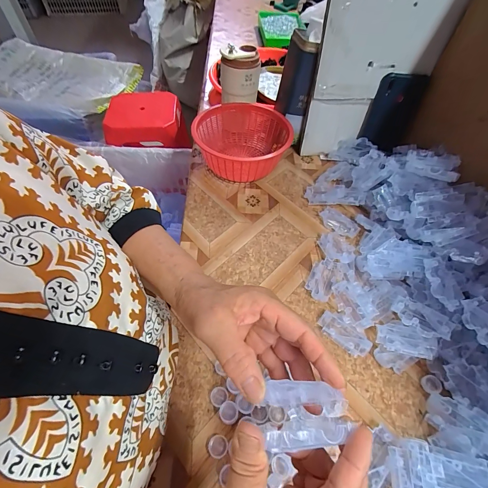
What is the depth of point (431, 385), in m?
0.339
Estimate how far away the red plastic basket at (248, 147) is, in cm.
54.7
